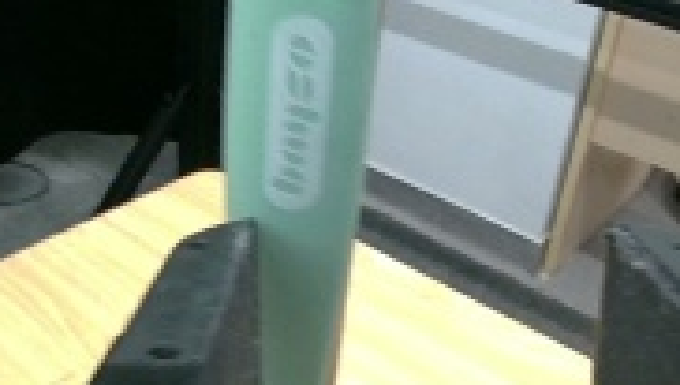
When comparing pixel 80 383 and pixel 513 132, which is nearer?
pixel 80 383

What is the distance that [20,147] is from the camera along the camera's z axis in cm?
186.4

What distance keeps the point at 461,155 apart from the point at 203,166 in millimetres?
554

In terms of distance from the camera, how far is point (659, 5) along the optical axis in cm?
108.1

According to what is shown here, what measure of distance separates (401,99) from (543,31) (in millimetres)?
374

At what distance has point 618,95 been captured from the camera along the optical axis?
4.971 feet

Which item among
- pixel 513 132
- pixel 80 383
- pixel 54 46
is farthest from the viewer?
pixel 54 46

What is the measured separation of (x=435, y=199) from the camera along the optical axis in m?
1.83

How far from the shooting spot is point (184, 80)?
68.66 inches

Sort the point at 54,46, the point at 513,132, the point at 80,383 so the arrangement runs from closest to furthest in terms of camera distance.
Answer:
1. the point at 80,383
2. the point at 513,132
3. the point at 54,46

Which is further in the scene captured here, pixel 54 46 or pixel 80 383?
pixel 54 46

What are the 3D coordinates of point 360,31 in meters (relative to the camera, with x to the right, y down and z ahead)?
(0.003, -0.022, 0.112)

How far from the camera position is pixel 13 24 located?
1.73 metres

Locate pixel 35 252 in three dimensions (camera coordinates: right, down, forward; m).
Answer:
(-0.250, 0.050, 0.673)

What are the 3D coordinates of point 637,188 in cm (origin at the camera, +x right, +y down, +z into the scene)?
(75.9, -0.9, 205.5)

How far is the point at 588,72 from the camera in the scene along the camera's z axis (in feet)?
4.94

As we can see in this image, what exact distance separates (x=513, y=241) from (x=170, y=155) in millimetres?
880

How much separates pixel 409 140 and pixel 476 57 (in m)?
0.27

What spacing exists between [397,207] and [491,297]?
1.134 ft

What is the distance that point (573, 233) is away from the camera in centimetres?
175.3

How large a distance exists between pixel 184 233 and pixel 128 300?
0.334 ft

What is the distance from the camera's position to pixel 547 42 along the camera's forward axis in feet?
5.04
